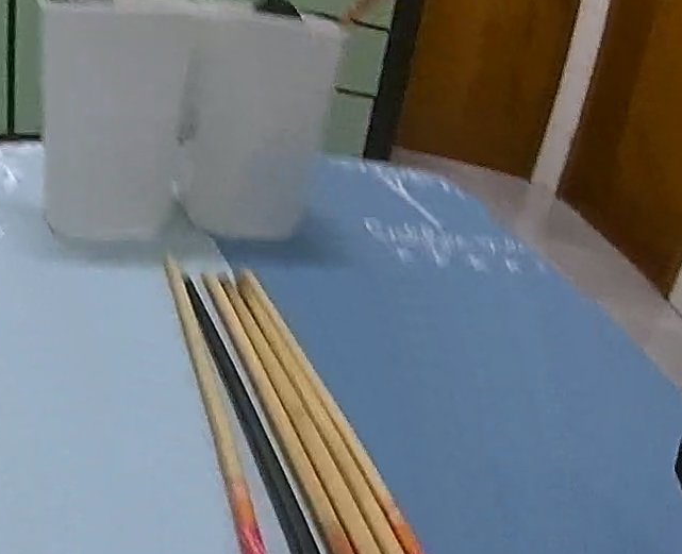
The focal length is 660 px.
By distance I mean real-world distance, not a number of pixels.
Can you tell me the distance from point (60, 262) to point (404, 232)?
21.5 cm

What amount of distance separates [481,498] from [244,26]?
0.225m

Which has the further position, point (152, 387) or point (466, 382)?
point (466, 382)

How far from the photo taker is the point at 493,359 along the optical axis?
0.309m

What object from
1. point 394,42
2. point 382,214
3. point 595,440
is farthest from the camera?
point 394,42

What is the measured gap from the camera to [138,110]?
11.47 inches

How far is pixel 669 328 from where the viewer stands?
1.946 metres

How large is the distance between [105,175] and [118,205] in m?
0.018

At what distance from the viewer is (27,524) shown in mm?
156

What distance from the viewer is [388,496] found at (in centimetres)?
20.1

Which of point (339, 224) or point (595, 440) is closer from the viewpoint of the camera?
point (595, 440)

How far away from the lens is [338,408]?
9.16 inches

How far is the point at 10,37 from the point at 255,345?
1.831 metres

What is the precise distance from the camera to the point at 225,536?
0.174 metres

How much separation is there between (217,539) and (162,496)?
0.073 ft

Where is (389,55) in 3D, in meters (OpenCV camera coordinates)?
(0.187, -0.704, 1.997)

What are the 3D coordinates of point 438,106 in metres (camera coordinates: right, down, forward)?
(0.440, -0.731, 2.709)

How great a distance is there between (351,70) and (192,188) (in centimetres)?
176.4

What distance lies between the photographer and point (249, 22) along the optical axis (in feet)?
0.954

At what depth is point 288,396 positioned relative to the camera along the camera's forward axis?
0.232 meters

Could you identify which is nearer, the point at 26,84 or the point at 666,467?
the point at 666,467

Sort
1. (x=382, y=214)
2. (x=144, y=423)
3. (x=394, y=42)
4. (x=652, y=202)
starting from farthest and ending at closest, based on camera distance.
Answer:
(x=652, y=202), (x=394, y=42), (x=382, y=214), (x=144, y=423)

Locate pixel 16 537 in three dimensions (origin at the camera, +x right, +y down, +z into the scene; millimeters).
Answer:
(-87, 69, 151)
